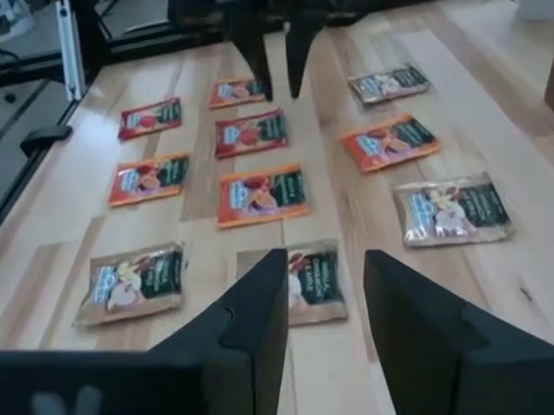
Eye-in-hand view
> Left/right offset of the red strawberry sachet @ column 252, row 133 with respect to the end effector, in inches?
Left 1.9 in
